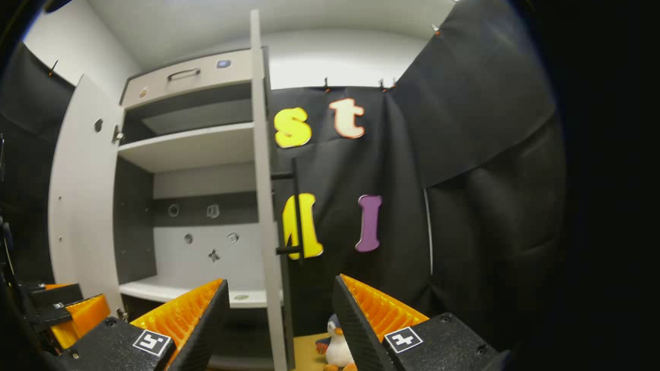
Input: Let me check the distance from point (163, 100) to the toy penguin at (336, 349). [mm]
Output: Close to 941 millimetres.
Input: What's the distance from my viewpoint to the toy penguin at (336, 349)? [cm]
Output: The camera is 45.0 centimetres from the toy penguin at (336, 349).
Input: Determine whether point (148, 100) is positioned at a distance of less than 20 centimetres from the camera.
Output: no
